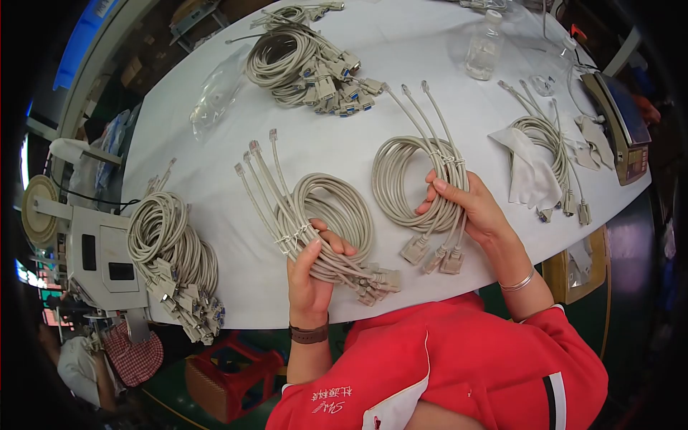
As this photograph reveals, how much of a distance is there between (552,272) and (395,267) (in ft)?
3.420

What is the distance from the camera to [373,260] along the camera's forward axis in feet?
1.159

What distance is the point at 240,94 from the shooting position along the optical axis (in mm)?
473

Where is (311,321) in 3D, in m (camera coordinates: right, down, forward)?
(-0.057, 0.152, 0.280)

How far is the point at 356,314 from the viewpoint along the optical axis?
34.7 cm

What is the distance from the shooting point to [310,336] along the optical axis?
279 millimetres

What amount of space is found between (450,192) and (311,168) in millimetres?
265

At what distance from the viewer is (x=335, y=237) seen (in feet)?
0.876

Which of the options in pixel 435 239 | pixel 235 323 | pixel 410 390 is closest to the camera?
pixel 410 390

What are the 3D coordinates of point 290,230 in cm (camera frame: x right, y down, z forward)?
(-7.7, 2.2, 27.1)

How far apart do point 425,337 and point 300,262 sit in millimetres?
166

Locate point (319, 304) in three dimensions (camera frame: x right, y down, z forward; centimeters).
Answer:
(-4.5, 12.5, 28.2)

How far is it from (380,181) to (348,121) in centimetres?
14.6

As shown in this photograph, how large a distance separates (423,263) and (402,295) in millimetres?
66

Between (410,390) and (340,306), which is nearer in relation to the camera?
(410,390)

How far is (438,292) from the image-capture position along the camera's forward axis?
0.333m

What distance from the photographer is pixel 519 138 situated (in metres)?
0.294

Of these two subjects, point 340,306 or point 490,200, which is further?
point 340,306

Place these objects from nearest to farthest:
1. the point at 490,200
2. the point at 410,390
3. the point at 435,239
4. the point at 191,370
the point at 410,390, the point at 490,200, the point at 435,239, the point at 191,370

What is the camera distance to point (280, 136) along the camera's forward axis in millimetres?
441

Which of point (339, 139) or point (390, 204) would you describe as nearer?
point (390, 204)

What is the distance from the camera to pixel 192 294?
0.318 m

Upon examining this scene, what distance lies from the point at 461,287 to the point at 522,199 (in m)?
0.194
